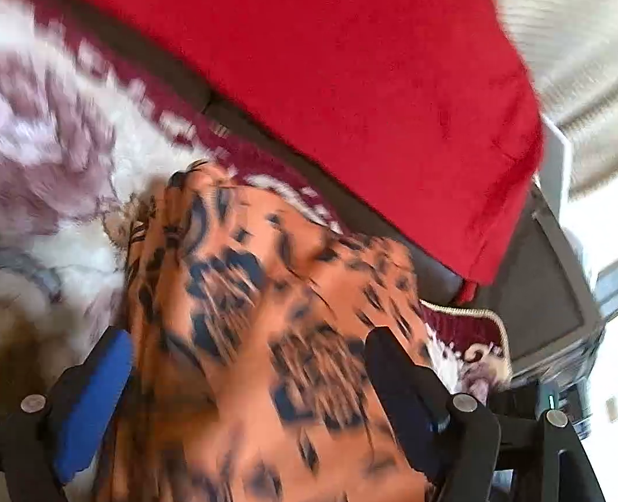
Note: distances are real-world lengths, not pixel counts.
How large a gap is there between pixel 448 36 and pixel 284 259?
49.8cm

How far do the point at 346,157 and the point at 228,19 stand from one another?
8.83 inches

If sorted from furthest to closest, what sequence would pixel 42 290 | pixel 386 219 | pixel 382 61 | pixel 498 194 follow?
pixel 498 194 → pixel 386 219 → pixel 382 61 → pixel 42 290

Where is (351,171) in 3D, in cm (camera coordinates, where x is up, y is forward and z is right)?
(10.3, 46.0, 5.7)

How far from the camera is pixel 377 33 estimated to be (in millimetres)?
408

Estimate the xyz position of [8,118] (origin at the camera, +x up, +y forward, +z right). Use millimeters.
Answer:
(75, 136, -164)

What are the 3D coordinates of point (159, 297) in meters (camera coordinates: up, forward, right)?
(-0.022, 0.152, -0.067)

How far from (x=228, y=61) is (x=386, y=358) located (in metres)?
0.34

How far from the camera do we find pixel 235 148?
1.155 ft

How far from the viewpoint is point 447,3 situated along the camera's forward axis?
1.452 ft

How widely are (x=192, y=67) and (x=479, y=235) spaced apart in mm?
616

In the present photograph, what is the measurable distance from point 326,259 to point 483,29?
574 millimetres

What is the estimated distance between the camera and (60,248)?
5.83 inches

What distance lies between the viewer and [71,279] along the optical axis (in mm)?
148

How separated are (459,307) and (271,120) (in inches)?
23.57

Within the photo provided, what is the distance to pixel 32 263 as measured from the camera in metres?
0.13

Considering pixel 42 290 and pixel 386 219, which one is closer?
pixel 42 290

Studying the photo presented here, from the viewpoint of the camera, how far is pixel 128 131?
9.06 inches

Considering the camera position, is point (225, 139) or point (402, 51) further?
point (402, 51)

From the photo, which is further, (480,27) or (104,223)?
(480,27)

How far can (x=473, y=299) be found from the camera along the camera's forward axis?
79.0cm

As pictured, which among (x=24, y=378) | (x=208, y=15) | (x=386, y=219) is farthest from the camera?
(x=386, y=219)

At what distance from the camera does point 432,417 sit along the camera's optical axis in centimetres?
8.0
